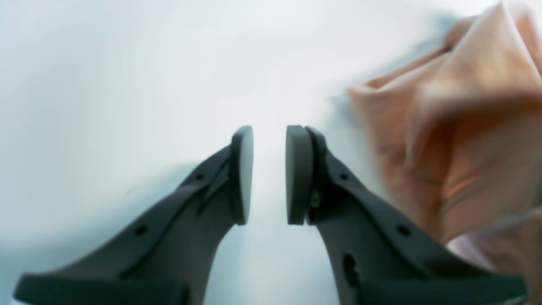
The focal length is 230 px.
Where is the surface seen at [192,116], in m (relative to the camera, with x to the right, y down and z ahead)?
(-0.061, -0.029, 0.171)

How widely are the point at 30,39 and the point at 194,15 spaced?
152 mm

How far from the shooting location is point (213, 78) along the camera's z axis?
181 millimetres

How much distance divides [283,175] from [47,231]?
6.37 inches

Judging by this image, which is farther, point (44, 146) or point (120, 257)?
point (44, 146)

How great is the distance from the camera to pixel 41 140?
0.561 ft

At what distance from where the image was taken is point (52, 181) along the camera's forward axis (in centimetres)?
16.1

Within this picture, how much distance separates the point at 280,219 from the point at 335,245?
0.220 ft

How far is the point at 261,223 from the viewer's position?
0.15m

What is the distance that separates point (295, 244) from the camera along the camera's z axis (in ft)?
0.47

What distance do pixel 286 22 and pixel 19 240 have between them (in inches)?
9.91

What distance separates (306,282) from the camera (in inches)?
5.47

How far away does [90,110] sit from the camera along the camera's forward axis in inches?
6.94

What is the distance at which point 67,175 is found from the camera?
0.529ft

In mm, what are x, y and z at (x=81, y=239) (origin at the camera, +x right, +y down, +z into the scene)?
(-127, 55, 148)

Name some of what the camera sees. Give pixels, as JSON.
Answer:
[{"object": "T-shirt", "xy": [465, 127]}]

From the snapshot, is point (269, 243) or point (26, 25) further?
point (26, 25)

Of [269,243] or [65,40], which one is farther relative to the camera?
[65,40]
